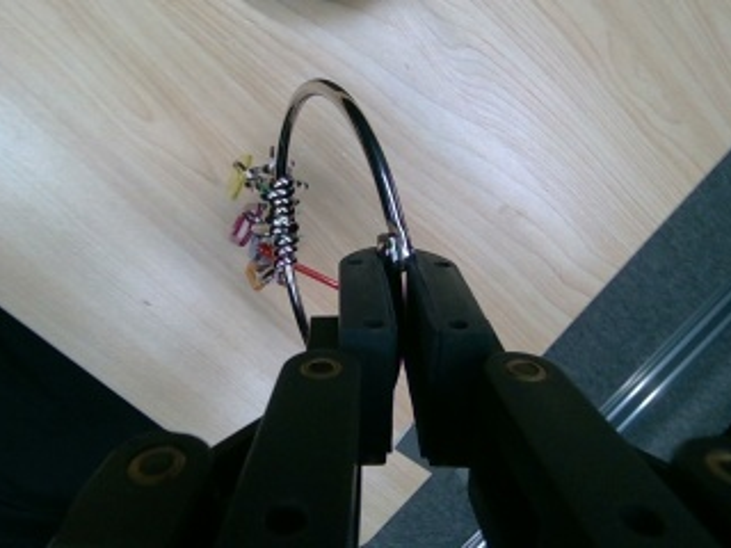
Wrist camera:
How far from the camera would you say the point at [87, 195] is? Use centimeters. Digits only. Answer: 27.1
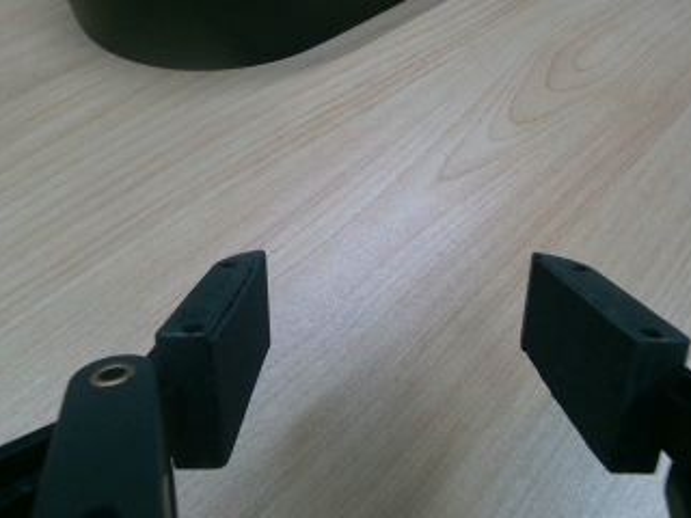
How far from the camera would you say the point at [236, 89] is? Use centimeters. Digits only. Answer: 19.9
